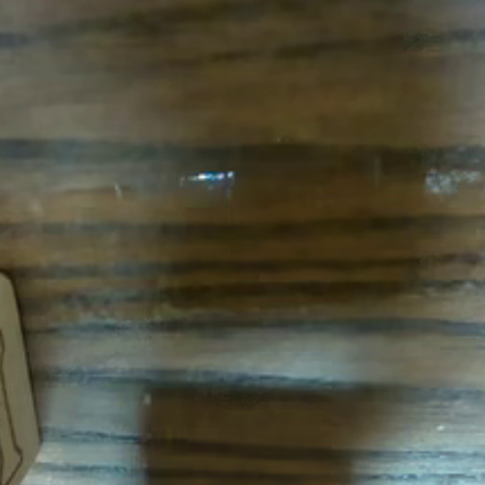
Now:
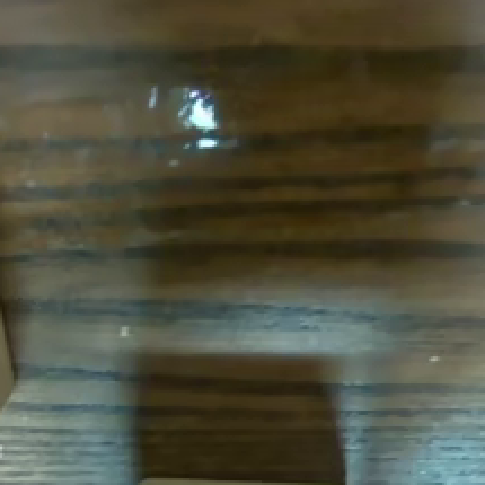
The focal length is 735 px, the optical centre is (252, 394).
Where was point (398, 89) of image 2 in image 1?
[408, 183]
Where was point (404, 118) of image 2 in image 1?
[414, 209]
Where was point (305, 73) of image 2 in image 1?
[322, 168]
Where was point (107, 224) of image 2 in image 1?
[133, 300]
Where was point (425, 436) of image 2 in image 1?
out of view
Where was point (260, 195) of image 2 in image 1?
[278, 276]
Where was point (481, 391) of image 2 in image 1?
out of view
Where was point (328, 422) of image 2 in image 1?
out of view
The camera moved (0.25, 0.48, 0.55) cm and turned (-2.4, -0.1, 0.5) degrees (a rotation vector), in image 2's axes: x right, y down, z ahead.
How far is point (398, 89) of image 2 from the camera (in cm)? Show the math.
Same point in image 1: (408, 183)
Lens distortion: small
With the camera's turn undone = (408, 183) rotated by (2.4, 0.1, -0.5) degrees = (409, 148)
Shift in y = 148 - 89 = 59 px
Pixels from centre = 148 - 394 = -246 px
Depth = (focal length × move down - pixels from centre × move ahead) / shift = (735 × 0.48 - (-246) × 0.55) / 59 = (352.8 - (-135.3)) / 59 = 488.1 / 59 = 8.3 cm
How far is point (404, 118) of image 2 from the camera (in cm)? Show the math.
Same point in image 1: (414, 209)
Lens distortion: small
With the camera's turn undone = (414, 209) rotated by (2.4, 0.1, -0.5) degrees = (415, 174)
Shift in y = 174 - 118 = 56 px
Pixels from centre = 174 - 394 = -220 px
Depth = (focal length × move down - pixels from centre × move ahead) / shift = (735 × 0.48 - (-220) × 0.55) / 56 = (352.8 - (-121)) / 56 = 473.8 / 56 = 8.5 cm
